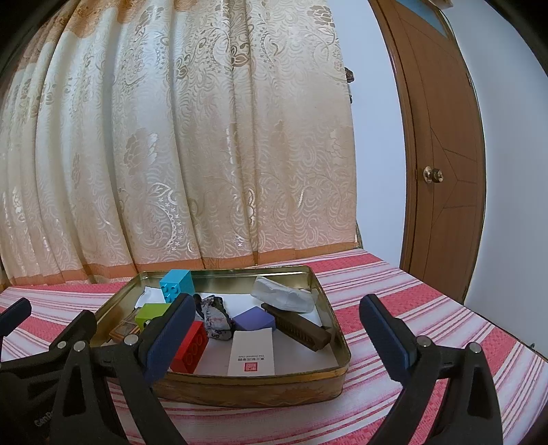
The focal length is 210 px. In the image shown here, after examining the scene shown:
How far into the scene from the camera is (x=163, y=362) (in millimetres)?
67

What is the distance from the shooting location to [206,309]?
0.24 m

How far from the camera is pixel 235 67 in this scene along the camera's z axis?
1.073 ft

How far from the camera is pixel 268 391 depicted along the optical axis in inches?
5.19

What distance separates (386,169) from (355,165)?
0.21 meters

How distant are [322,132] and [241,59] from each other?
0.788ft

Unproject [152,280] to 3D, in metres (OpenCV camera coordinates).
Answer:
(-0.211, 0.077, 0.311)

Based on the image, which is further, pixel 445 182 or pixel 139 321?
pixel 445 182

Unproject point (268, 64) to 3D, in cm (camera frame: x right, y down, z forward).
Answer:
(-1.5, -31.7, 29.5)

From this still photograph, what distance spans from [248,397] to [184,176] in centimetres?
38.9

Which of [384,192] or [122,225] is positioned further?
[384,192]

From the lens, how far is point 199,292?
1.057 ft

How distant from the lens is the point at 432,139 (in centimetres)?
56.0

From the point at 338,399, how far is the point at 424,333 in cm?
14.8

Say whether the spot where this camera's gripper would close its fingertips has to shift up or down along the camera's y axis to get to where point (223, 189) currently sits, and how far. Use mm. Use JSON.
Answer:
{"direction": "up", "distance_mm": 124}

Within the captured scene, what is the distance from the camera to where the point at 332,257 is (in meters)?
0.47

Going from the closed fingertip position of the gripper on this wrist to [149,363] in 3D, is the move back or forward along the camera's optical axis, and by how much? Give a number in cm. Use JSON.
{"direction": "back", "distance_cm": 7.2}

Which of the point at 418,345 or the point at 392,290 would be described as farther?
the point at 392,290

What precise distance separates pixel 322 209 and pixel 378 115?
36.8 centimetres

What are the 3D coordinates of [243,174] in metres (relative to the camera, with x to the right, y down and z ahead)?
(-0.062, -0.115, 0.384)

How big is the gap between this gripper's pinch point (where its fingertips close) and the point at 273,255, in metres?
0.32

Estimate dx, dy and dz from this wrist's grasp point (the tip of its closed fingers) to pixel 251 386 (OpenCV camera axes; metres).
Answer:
(-0.019, 0.077, -0.001)

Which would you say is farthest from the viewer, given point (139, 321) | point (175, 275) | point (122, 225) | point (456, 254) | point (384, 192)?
point (456, 254)

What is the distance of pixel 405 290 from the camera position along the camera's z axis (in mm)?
305

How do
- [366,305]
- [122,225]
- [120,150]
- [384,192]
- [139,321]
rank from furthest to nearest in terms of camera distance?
[384,192] > [122,225] > [120,150] > [139,321] > [366,305]

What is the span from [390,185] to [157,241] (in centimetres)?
63.9

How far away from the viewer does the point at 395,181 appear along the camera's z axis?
0.56 m
